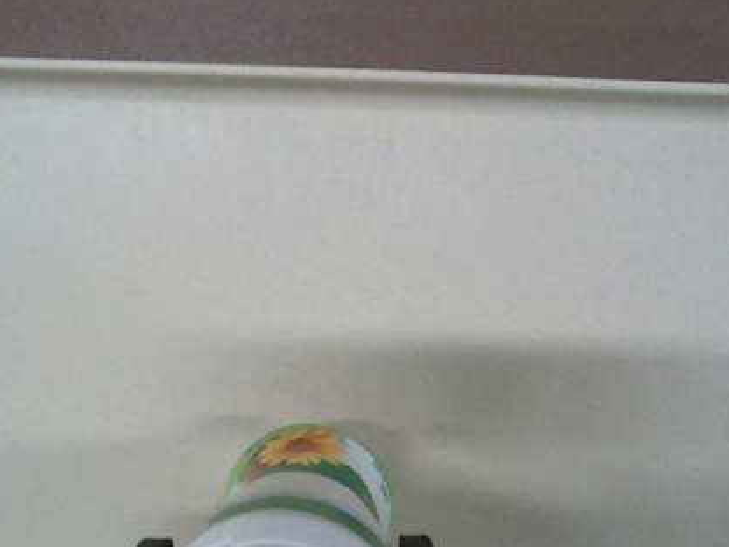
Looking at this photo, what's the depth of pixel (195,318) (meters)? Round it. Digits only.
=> 0.23
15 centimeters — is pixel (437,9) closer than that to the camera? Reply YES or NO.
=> NO
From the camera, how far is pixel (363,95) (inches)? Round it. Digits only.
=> 9
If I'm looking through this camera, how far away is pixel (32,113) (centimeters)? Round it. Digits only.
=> 22
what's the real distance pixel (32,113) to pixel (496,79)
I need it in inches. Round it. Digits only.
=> 6
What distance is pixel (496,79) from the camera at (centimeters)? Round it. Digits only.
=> 22
